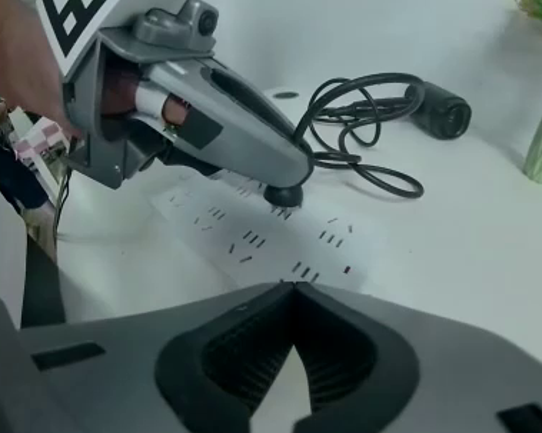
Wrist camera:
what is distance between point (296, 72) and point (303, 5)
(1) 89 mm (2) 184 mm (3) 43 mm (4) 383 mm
(2)

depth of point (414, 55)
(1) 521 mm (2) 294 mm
(2)

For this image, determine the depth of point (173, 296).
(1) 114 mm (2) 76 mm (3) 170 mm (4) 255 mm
(3)

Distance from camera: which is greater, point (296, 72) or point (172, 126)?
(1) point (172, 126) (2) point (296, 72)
(2)

